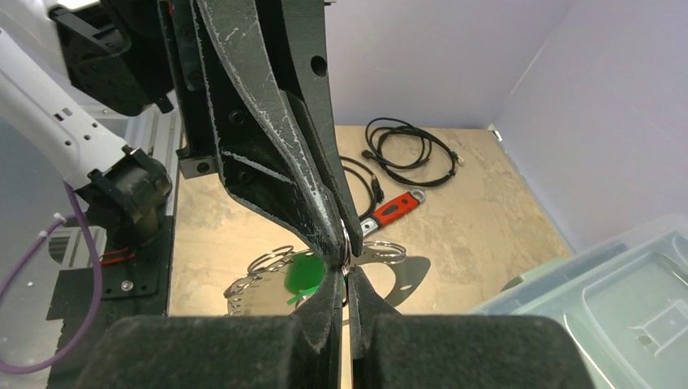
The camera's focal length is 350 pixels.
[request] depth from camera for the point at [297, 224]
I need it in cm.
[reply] 15.3
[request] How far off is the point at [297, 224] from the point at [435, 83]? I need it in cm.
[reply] 71.4
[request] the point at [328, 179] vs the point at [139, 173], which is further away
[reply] point at [139, 173]
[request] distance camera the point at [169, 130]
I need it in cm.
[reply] 64.7
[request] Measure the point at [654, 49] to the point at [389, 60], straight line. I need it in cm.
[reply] 44.1
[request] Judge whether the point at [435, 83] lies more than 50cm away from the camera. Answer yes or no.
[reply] Yes
